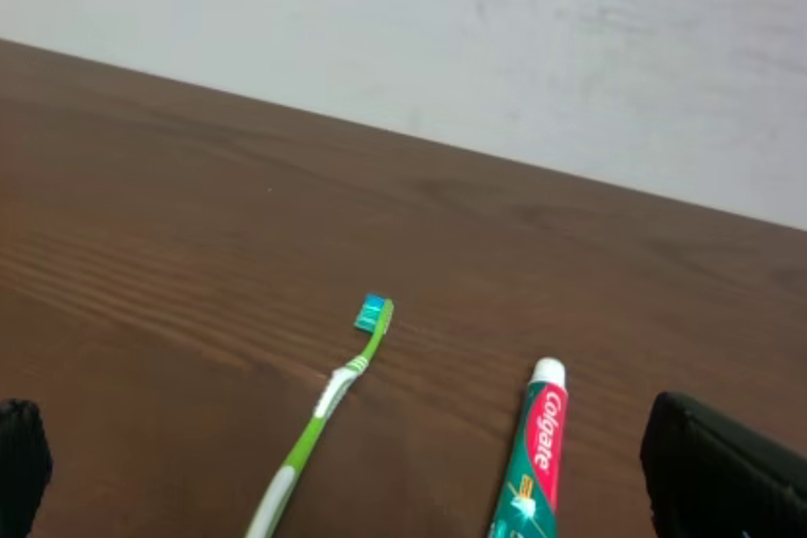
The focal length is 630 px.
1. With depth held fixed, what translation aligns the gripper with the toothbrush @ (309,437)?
1.0 cm left; 15.5 cm down
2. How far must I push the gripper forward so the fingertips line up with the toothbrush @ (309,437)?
14.6 cm
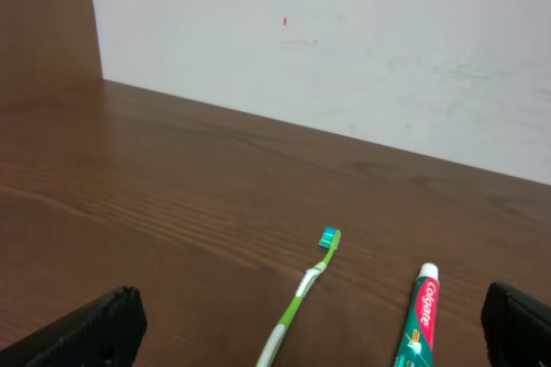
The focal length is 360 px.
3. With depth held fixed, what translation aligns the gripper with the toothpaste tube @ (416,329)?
8.7 cm right; 15.9 cm down
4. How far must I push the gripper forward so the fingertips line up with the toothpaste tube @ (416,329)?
12.8 cm
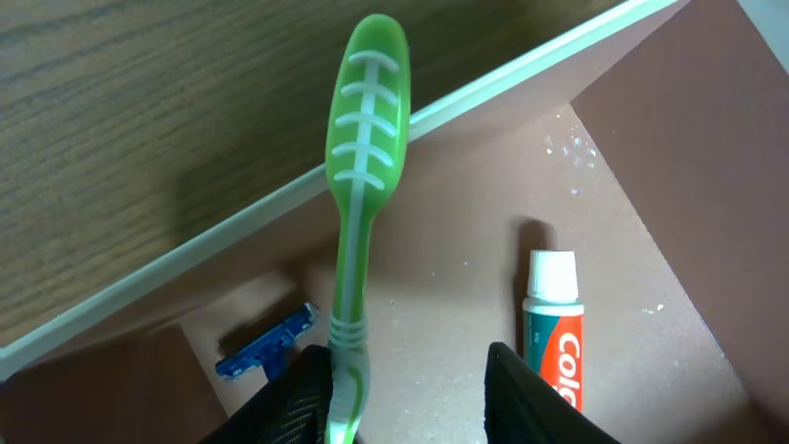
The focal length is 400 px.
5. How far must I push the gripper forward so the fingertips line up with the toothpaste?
4.0 cm
